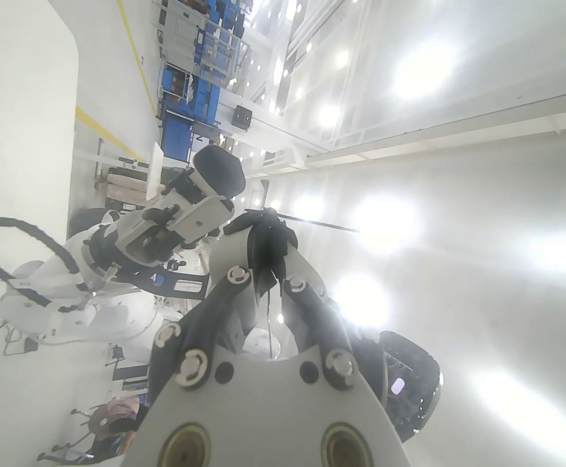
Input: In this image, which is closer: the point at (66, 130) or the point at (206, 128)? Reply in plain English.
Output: Measured from the camera, the closer of the point at (66, 130) and the point at (206, 128) is the point at (66, 130).
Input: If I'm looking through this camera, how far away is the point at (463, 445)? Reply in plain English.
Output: The point at (463, 445) is at a depth of 11.3 feet.
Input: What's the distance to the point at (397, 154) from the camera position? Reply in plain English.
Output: Seen from the camera, the point at (397, 154) lies at a depth of 18.4 feet.
